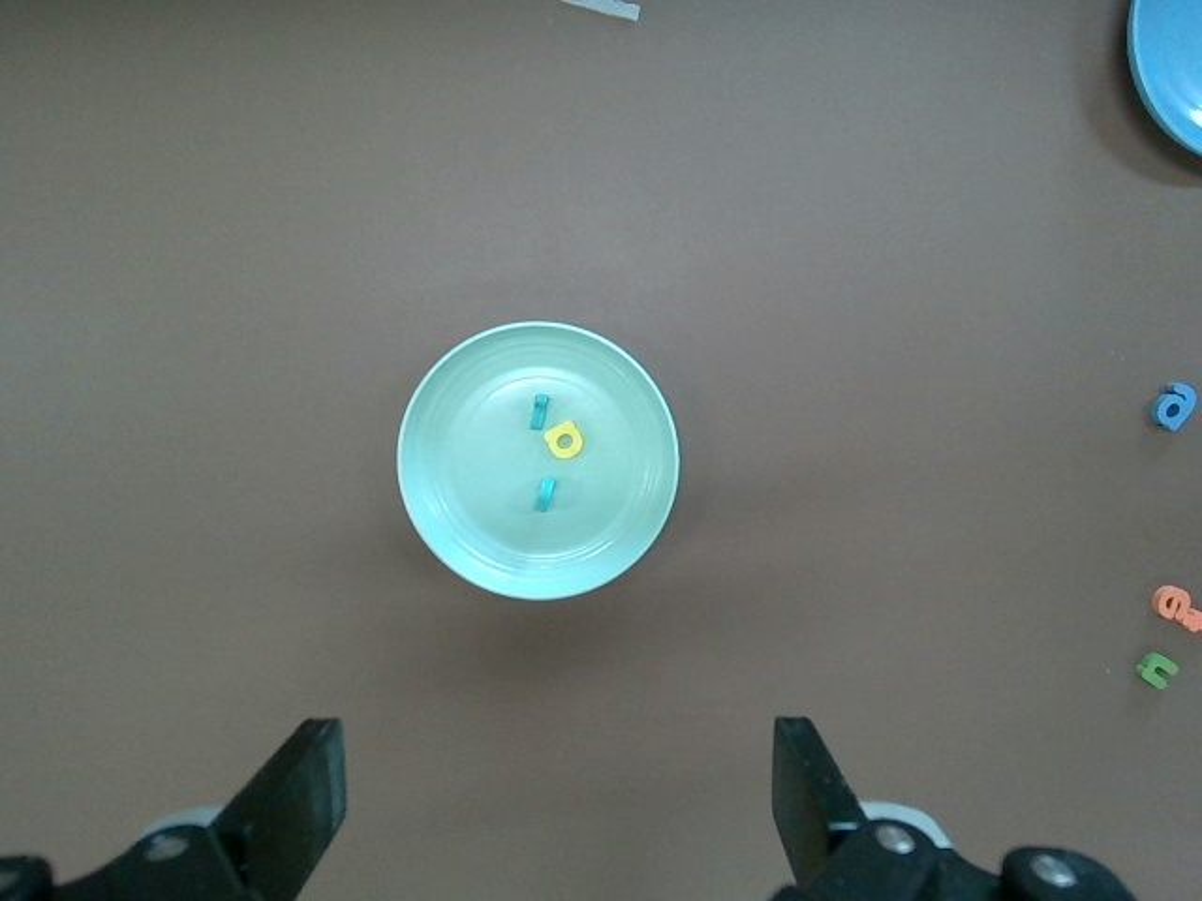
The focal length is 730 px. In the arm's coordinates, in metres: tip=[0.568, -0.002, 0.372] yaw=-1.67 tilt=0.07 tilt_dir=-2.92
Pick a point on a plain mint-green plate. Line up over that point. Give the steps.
Plain mint-green plate: at (474, 464)
Spot straight below the gripper: (581, 466)
Error right in the image ~ -0.078 m
Error up in the image ~ 0.003 m
Image right, in the arm's axes = (cos(yaw), sin(yaw)) = (cos(-1.67), sin(-1.67)) = (-0.099, -0.995)
Image up, in the arm's axes = (-sin(yaw), cos(yaw)) = (0.995, -0.099)
Move = error right * image right + error up * image up = -0.078 * (-0.099, -0.995) + 0.003 * (0.995, -0.099) = (0.011, 0.077) m
New position = tip + move = (0.568, -0.002) + (0.011, 0.077) = (0.579, 0.075) m
Length of the move = sqrt(0.011**2 + 0.077**2) = 0.078 m
Lined up before the move (within 0.02 m)? 0.078 >= 0.02, so no
